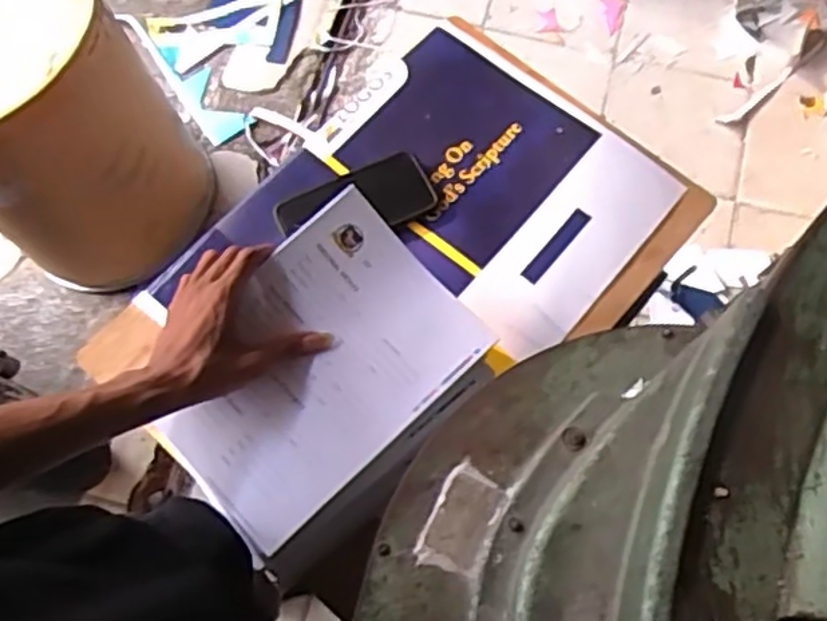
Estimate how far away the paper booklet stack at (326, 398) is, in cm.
63.5
